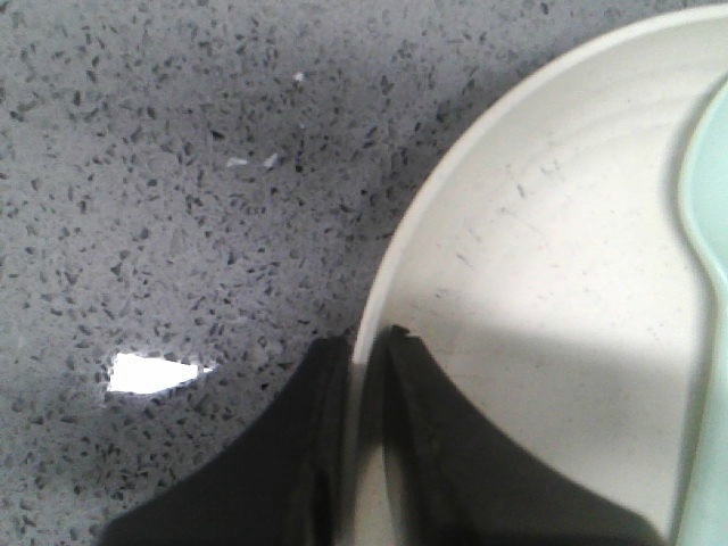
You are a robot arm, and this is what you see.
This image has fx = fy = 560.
[request] what depth is the spot at (695, 212) at
[reply] 14.5 centimetres
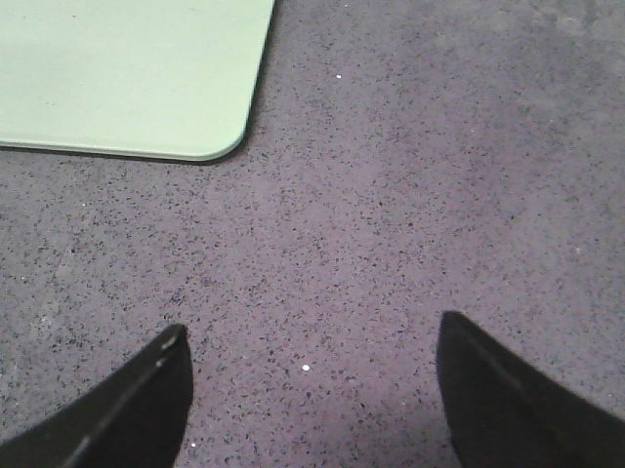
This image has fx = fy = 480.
[request] what depth is the spot at (554, 223) at
[reply] 34.5 centimetres
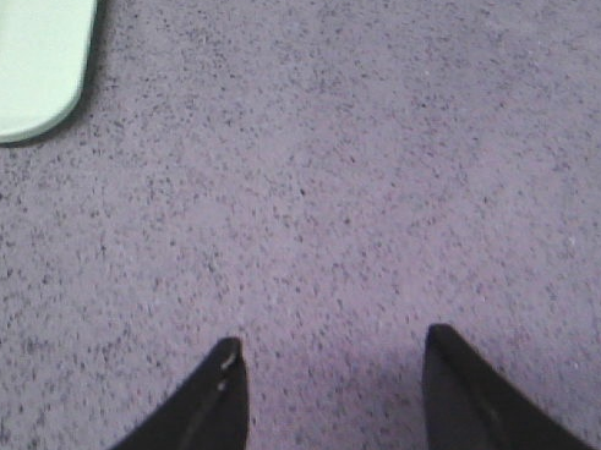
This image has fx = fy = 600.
[request] what depth is the spot at (11, 420) at
[reply] 24.2 centimetres
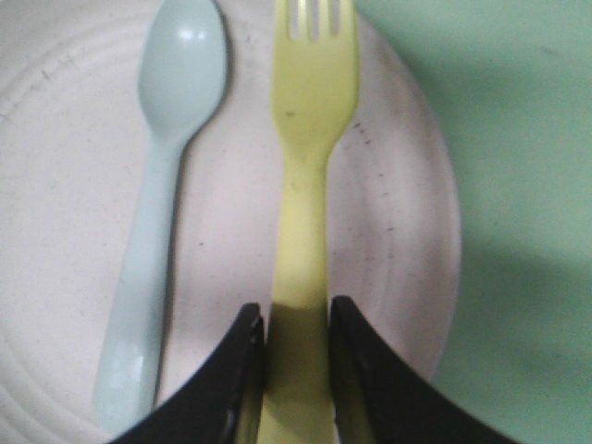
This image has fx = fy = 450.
[request] what depth is the spot at (19, 366) at
[reply] 17.4 centimetres
